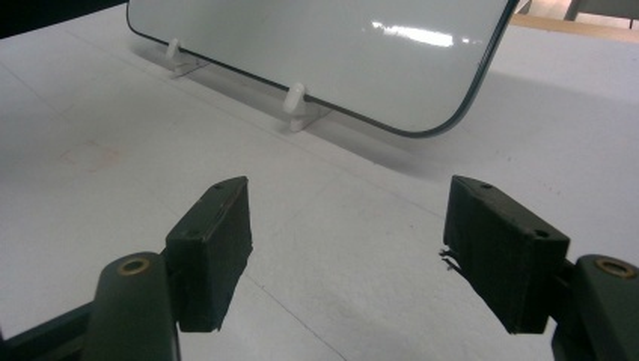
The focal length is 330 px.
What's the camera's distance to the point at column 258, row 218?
19.7 centimeters.
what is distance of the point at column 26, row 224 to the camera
20.7 centimeters.
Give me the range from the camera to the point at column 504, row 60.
31.1 centimeters.
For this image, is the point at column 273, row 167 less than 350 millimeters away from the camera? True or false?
True.
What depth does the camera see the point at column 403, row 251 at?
17.3 centimeters.
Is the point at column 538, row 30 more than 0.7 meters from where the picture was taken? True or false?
False.
